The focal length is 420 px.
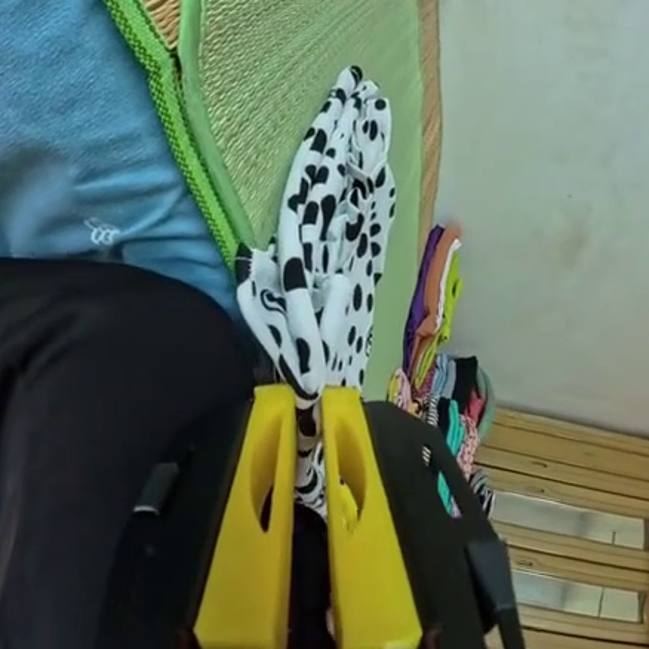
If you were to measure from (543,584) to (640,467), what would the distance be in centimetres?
114.6

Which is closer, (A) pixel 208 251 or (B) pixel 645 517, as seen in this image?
(A) pixel 208 251

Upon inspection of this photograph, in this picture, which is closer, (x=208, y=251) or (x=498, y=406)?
(x=208, y=251)

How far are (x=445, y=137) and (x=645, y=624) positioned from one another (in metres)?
3.121

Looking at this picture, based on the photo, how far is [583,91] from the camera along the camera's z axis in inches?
48.40

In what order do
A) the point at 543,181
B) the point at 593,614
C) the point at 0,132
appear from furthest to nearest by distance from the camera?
the point at 593,614 > the point at 543,181 > the point at 0,132

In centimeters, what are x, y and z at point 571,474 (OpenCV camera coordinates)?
(176.7, 98.9, 251.7)

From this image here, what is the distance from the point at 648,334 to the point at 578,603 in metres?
1.768

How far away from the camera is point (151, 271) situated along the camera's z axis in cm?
31.4

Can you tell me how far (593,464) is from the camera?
2527 mm

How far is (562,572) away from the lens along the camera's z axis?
2.170m

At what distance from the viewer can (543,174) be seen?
1.562 m

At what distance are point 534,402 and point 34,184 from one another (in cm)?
315.9

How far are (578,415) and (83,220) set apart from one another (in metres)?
3.307

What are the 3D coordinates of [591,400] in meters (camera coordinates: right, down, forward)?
(1.884, 0.461, 2.550)

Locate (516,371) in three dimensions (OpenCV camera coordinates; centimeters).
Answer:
(128.1, 27.3, 260.7)

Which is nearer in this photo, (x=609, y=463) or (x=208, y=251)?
(x=208, y=251)

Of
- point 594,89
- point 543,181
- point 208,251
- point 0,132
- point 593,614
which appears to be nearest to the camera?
point 0,132

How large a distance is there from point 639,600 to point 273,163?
328.3cm

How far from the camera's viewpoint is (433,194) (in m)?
1.713

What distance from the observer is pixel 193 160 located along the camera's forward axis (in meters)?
0.251

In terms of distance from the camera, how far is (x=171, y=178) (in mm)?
255

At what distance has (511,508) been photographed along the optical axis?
2524mm
